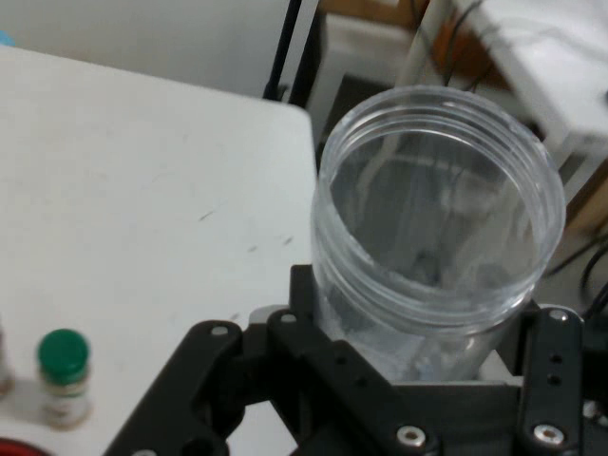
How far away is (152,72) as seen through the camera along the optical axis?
1245 millimetres

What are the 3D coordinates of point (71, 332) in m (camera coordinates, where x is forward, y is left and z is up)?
(0.429, 0.173, -0.078)

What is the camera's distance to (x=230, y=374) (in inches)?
5.36

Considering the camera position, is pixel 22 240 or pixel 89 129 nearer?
pixel 22 240

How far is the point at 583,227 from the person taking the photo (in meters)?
1.797

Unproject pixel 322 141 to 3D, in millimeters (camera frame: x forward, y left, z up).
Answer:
(1441, -44, 217)

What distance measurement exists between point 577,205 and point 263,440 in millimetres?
1479

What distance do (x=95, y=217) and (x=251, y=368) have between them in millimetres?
547

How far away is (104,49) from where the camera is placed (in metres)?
1.191

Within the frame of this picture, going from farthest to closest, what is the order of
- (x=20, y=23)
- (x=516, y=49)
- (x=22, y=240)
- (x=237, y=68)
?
(x=237, y=68), (x=20, y=23), (x=516, y=49), (x=22, y=240)

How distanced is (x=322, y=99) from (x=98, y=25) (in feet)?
1.632

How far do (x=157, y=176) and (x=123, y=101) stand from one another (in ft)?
0.485

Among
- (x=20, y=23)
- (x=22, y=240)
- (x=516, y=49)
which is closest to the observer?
(x=22, y=240)

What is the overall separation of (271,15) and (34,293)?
32.31 inches

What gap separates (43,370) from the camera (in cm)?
41.0

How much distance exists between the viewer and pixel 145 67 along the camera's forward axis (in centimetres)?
123.4

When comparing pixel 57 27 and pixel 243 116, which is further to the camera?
pixel 57 27

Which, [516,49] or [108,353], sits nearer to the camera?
[108,353]

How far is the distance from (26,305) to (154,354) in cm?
12.9

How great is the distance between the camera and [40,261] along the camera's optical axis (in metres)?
0.582

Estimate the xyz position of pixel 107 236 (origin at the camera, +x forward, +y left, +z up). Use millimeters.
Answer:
(626, 213, -10)

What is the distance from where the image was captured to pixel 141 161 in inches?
28.24

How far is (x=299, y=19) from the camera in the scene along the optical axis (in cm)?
118.9
